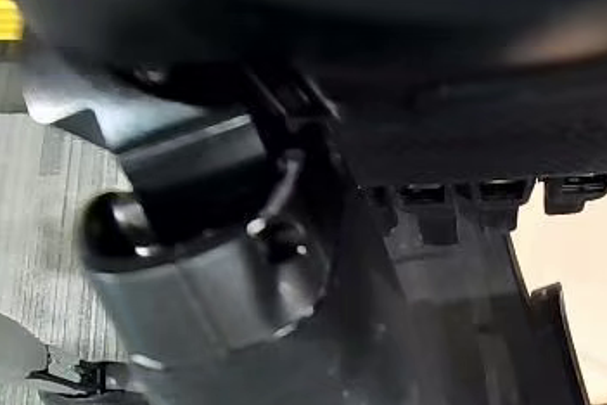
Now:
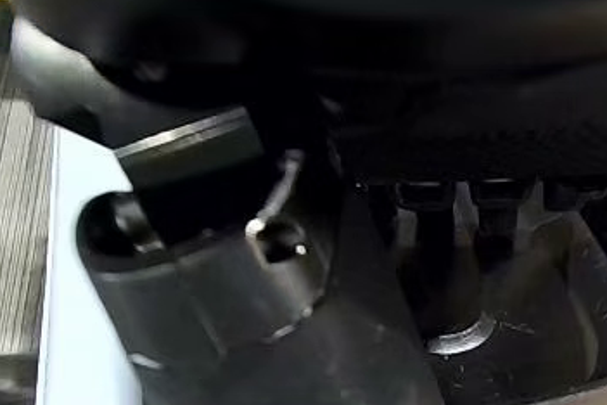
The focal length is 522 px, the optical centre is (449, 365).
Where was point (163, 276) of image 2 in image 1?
on the gripper
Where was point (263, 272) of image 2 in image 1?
on the gripper
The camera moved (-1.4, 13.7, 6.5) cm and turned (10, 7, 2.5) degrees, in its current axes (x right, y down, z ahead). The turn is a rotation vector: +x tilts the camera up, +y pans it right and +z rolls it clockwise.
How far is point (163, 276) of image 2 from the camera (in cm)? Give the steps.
Same point in image 1: it moves with the camera, so can't triangulate
Depth by eye ≈ 4.8 cm
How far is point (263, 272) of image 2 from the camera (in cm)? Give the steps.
Same point in image 1: it moves with the camera, so can't triangulate
Depth by eye ≈ 5.0 cm
